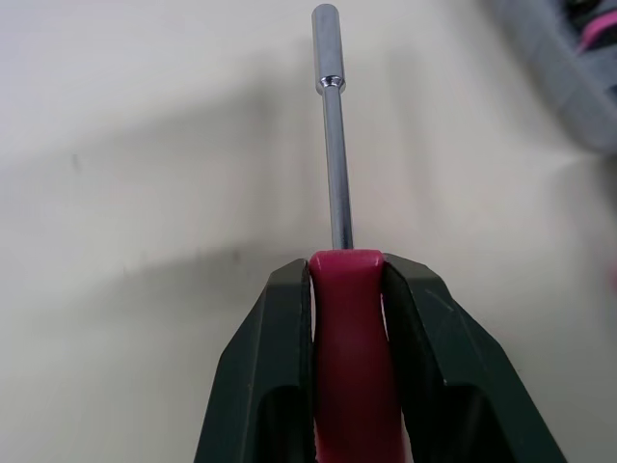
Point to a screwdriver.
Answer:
[352, 348]

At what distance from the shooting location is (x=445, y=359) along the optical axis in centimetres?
6.1

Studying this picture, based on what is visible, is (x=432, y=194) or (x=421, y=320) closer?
(x=421, y=320)

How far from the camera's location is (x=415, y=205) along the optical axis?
129mm

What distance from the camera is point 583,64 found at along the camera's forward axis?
0.431 ft

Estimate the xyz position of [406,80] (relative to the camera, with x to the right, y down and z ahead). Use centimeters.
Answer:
(3.7, -6.0, 14.9)

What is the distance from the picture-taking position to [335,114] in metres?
0.109

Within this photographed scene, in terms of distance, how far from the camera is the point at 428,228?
12.6 centimetres

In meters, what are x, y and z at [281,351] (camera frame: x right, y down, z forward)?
(-0.005, 0.020, 0.063)

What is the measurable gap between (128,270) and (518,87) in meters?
0.156

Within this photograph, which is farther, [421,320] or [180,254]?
[180,254]

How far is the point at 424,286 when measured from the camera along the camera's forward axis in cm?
7.5

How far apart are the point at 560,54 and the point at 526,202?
0.191 ft

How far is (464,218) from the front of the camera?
12.6cm

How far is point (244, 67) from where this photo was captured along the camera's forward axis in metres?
0.159

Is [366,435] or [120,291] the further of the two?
[120,291]

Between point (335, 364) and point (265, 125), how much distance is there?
0.098 m

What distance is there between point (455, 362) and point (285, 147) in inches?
4.02
